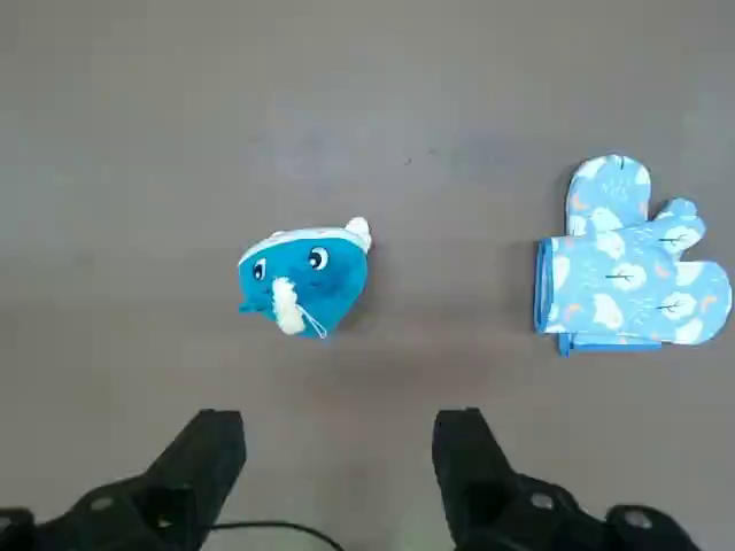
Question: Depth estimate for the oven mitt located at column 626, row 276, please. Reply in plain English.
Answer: The distance between the lens and the oven mitt located at column 626, row 276 is 22.5 in.

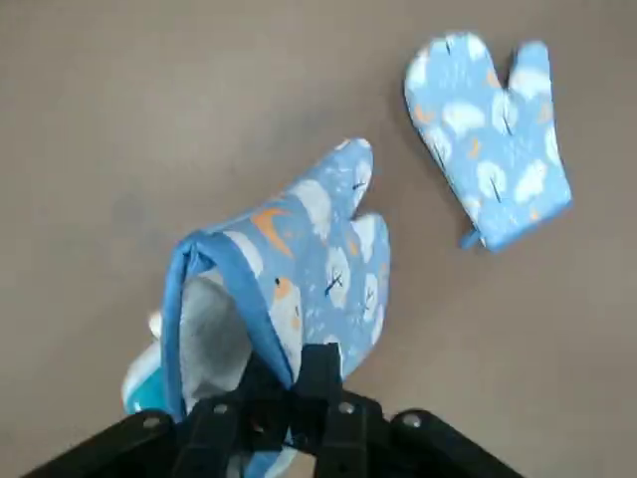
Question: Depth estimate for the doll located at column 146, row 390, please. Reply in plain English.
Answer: The distance between the lens and the doll located at column 146, row 390 is 12.9 in.

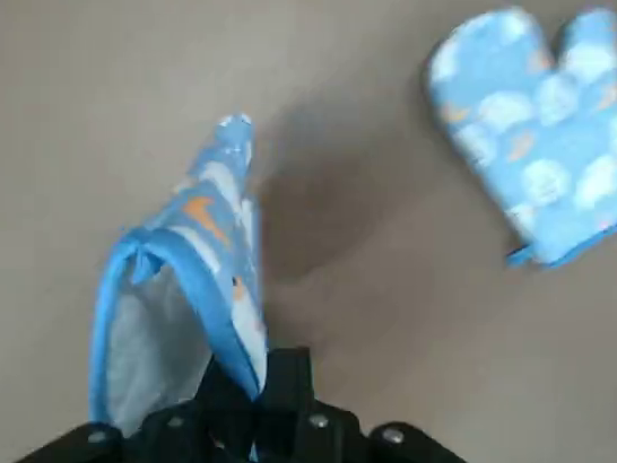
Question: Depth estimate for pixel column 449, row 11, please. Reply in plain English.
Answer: The distance between the lens and pixel column 449, row 11 is 16.2 in.

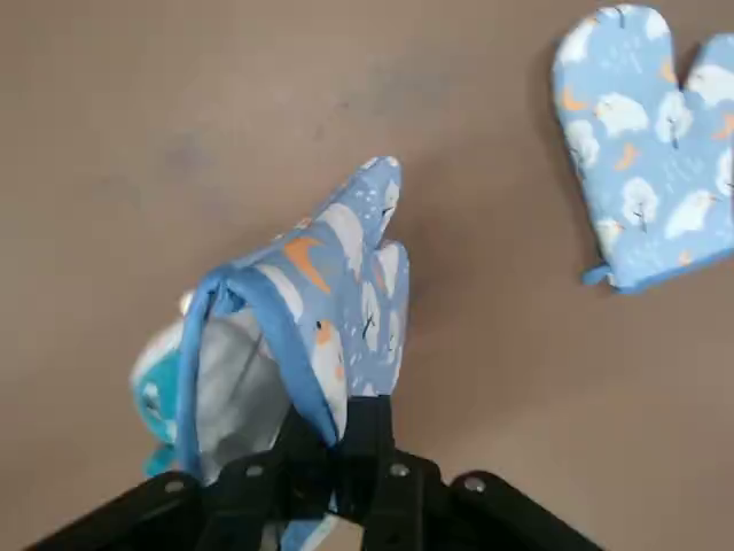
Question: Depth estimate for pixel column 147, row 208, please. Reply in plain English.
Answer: The distance between the lens and pixel column 147, row 208 is 16.4 in.

